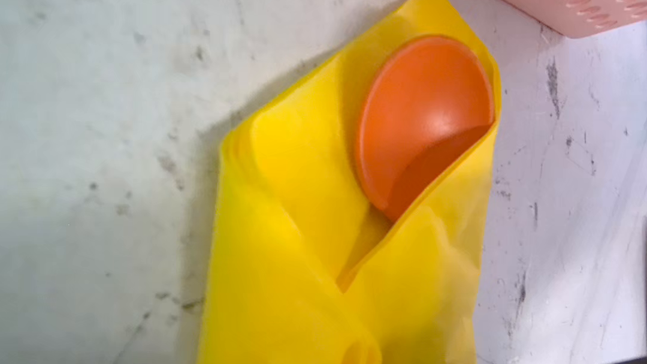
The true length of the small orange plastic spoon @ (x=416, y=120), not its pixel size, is 4.7 cm.
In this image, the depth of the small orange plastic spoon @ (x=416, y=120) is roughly 10.8 cm.
